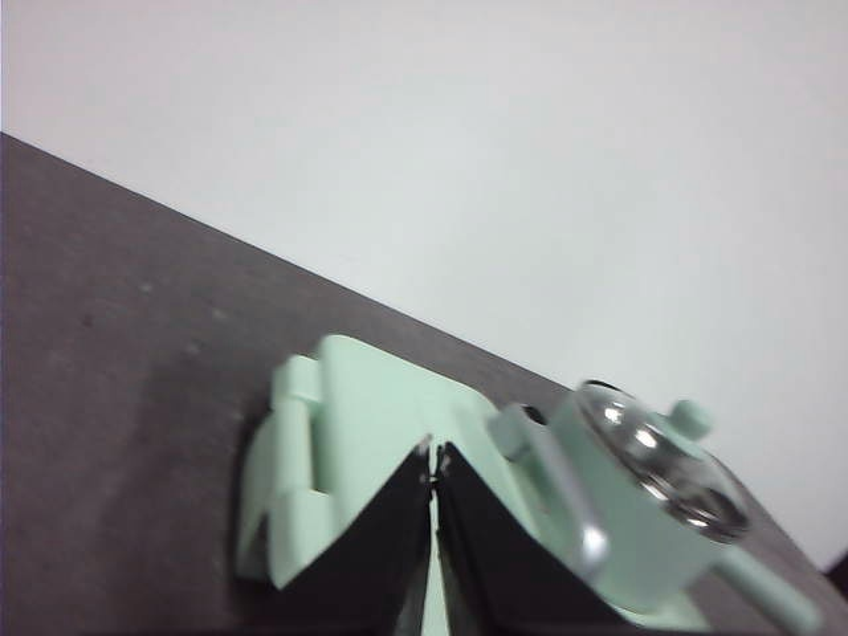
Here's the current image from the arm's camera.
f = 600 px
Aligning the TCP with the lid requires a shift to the right.
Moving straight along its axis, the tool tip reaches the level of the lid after 28 cm.
